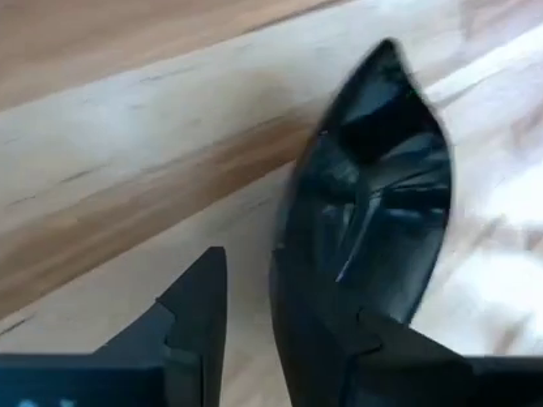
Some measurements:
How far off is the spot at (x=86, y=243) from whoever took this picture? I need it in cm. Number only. 10.0
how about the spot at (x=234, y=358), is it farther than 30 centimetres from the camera No
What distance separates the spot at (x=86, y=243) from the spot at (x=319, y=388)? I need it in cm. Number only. 6.4
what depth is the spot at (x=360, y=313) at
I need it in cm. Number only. 7.3
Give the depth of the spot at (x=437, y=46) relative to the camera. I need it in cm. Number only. 19.5
